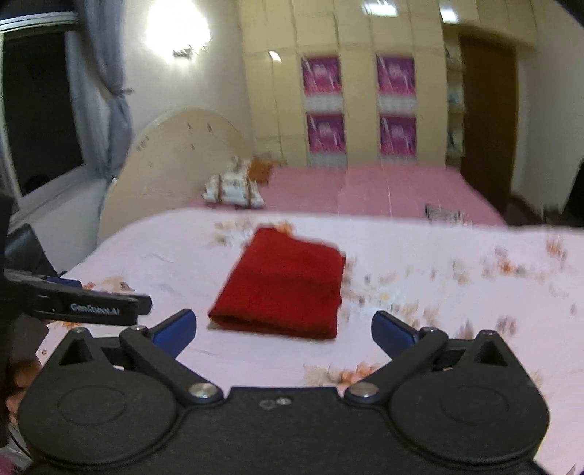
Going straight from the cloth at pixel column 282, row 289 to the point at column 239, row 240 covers 29 cm.
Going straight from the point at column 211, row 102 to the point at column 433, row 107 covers 208 cm.
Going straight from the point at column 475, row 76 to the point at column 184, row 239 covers 335 cm.
